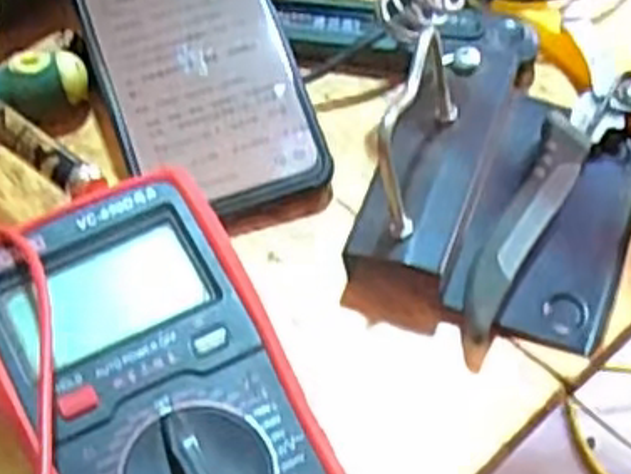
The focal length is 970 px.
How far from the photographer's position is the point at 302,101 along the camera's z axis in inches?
15.63

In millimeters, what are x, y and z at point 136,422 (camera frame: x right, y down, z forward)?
(-56, 58, 294)

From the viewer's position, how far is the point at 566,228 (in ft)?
1.256

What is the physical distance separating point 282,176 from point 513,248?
0.310 ft

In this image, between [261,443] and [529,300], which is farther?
[529,300]

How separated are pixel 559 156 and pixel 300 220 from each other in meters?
0.104

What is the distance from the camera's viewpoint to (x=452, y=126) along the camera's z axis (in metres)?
0.383

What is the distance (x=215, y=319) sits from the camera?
12.26 inches

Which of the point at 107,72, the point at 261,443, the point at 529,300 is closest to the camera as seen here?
the point at 261,443

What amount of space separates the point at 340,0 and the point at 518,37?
0.086 metres

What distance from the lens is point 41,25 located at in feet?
1.475

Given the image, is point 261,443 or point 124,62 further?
point 124,62

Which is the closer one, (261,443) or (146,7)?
(261,443)

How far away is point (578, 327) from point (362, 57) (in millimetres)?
145

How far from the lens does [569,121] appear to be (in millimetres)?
395

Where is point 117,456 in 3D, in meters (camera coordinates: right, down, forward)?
(-0.061, 0.067, 0.289)

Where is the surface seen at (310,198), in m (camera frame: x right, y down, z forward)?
(-0.002, -0.015, 0.393)

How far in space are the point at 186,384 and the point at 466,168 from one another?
0.464ft

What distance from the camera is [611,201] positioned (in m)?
0.390

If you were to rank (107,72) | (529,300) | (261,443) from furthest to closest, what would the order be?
1. (107,72)
2. (529,300)
3. (261,443)

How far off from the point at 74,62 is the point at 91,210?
10.4cm

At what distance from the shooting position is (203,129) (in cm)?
39.2

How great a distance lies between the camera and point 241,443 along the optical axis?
0.293 m
